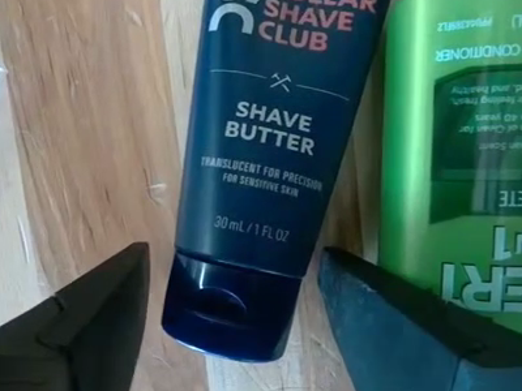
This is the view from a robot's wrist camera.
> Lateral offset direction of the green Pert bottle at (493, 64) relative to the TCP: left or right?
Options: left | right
right
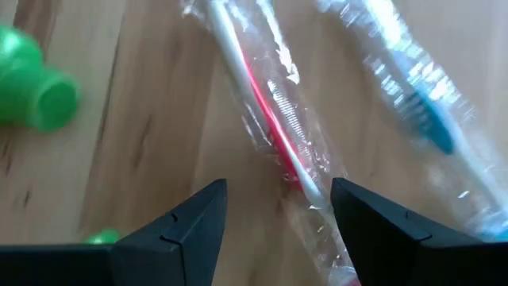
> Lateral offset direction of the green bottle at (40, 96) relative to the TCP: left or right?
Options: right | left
left
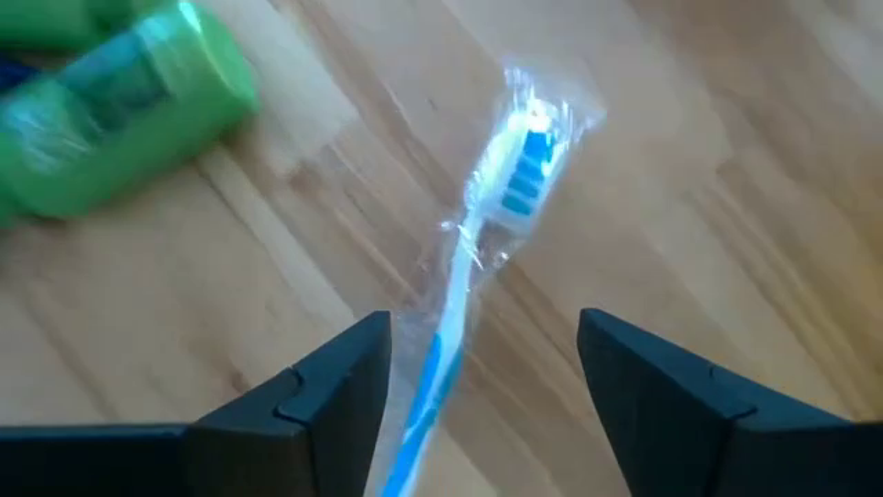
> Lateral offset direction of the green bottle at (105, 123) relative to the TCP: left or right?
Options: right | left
left
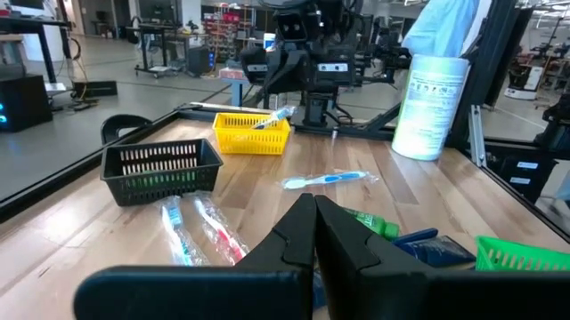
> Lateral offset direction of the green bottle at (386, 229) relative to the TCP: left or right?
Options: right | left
right
